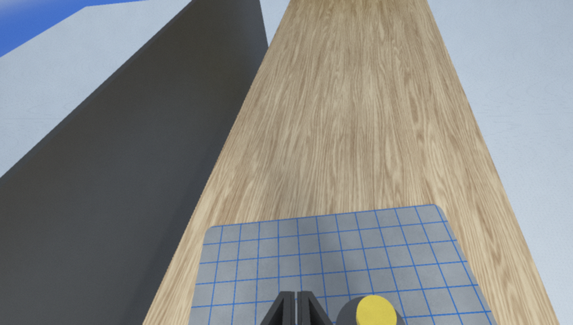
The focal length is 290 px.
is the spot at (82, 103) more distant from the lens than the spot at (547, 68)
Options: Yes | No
No
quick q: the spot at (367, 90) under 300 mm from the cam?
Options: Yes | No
No
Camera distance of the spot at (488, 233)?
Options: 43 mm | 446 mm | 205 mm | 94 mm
446 mm
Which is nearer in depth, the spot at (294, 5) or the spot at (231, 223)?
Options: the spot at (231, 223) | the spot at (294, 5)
the spot at (231, 223)
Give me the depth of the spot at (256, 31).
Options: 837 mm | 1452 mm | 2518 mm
1452 mm
